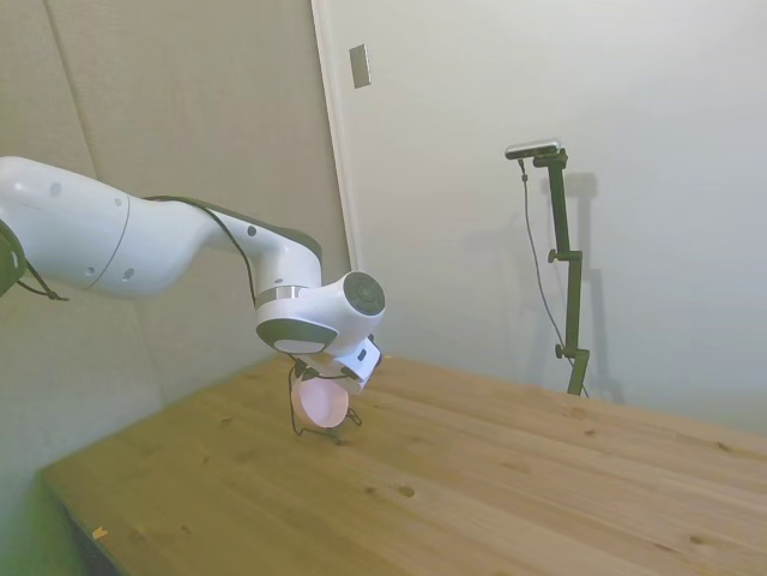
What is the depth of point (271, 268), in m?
0.659
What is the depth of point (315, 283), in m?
0.670
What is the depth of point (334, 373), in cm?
81.2
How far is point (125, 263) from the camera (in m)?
0.458
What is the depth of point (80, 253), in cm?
43.2
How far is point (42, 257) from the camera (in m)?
0.417
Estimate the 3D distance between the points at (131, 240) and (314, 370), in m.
0.456
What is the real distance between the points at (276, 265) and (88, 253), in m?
0.255
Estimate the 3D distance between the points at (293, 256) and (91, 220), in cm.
27.4
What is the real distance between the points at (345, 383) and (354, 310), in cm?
23.3
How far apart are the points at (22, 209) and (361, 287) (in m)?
0.377
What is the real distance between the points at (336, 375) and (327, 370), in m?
0.017
